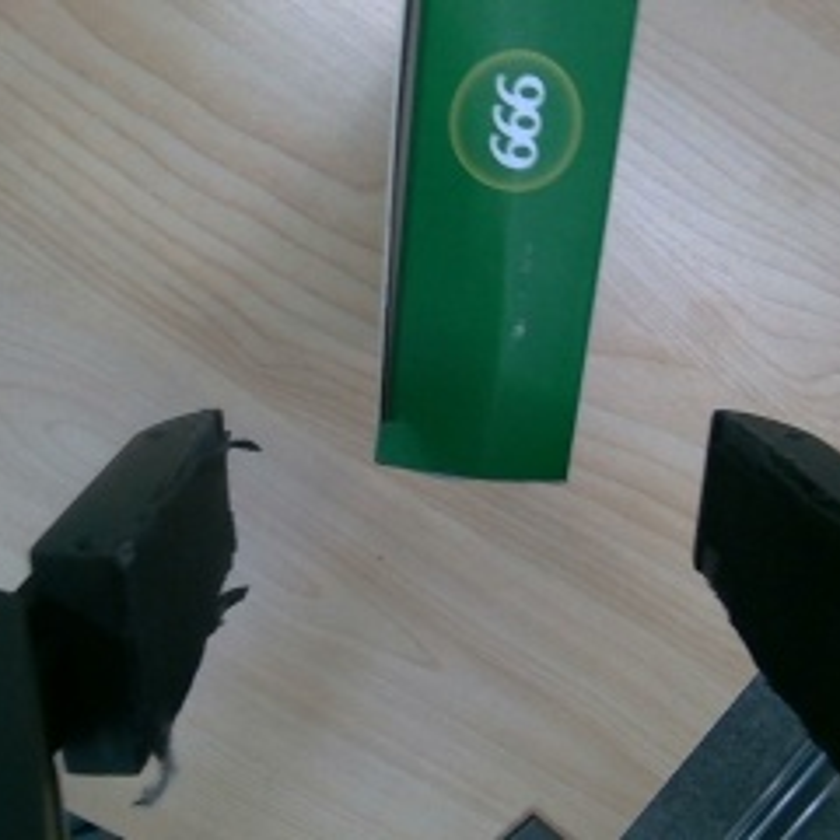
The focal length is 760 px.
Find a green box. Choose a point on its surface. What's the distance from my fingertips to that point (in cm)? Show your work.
Where the fingertips would meet: pixel (464, 478), depth ≈ 11.2 cm
Green box: pixel (516, 61), depth ≈ 9.3 cm
Forward = object depth - fingertip depth = 9.3 - 11.2 = -1.9 cm
Right of the fingertips ≈ 0.5 cm
Down from the fingertips ≈ -5.2 cm
Straight-line distance = sqrt(forward^2 + right^2 + down^2) = sqrt((-1.9)^2 + 0.5^2 + (-5.2)^2) = 5.6 cm
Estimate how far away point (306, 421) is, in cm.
24.8
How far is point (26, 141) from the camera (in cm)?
22.6
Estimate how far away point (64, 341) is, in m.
0.240
